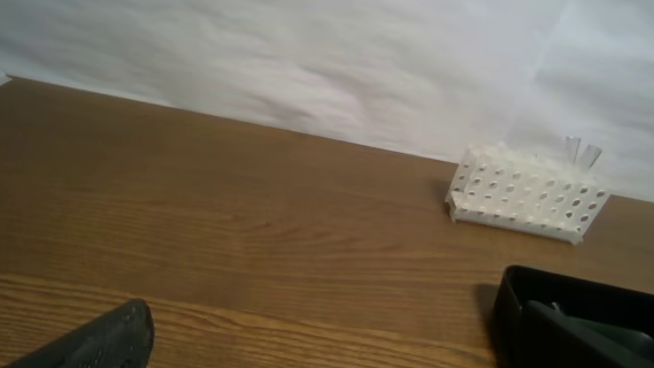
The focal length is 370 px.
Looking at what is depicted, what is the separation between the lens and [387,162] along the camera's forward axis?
1.975ft

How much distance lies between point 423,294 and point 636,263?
32.9 cm

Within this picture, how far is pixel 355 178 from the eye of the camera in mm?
535

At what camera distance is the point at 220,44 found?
57.3 cm

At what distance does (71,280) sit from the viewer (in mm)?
299

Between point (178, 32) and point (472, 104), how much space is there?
47.3cm

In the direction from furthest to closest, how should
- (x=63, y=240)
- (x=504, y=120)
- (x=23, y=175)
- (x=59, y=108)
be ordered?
(x=504, y=120) → (x=59, y=108) → (x=23, y=175) → (x=63, y=240)

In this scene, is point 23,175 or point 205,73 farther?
point 205,73

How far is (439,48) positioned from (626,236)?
390 millimetres

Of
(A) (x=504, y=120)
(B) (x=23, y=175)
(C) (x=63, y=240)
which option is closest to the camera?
(C) (x=63, y=240)

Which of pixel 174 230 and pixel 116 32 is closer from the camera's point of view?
pixel 174 230

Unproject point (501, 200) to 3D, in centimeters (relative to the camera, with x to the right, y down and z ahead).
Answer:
(22.2, 2.1, 46.8)

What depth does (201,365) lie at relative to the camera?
0.259m

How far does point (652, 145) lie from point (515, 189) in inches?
13.92

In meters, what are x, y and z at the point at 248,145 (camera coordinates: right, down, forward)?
(-0.117, -0.058, 0.562)

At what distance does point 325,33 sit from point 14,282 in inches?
18.49

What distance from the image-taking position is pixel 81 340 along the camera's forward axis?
2.93 inches

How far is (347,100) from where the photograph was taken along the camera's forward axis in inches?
23.88

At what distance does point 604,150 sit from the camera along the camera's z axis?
0.623 metres

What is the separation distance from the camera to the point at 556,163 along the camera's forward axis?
470mm

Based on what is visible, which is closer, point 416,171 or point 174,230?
point 174,230

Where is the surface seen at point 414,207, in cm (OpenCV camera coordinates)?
(11.7, 3.2, 49.7)

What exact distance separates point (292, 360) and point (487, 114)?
50.2 centimetres
